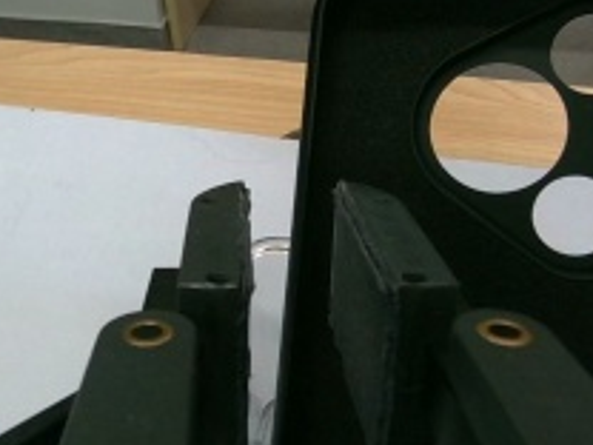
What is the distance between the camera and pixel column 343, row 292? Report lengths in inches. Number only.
3.8
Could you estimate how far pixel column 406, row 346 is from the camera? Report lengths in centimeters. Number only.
7.7
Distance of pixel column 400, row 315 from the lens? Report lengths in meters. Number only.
0.075
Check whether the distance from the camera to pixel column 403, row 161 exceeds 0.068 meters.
yes
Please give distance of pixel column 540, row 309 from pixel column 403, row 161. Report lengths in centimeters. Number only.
4.3
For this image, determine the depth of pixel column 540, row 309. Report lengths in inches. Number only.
5.5
